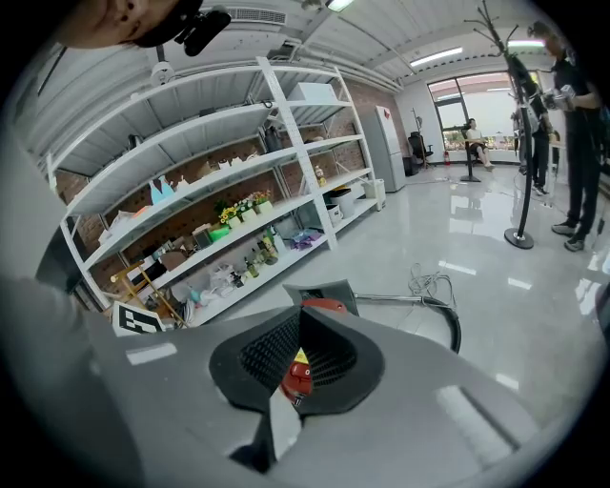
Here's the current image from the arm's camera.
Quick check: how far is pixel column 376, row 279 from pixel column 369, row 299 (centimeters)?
16.6 cm
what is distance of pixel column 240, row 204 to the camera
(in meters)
1.103 m
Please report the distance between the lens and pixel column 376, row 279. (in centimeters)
86.0 cm
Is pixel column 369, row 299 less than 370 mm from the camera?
no
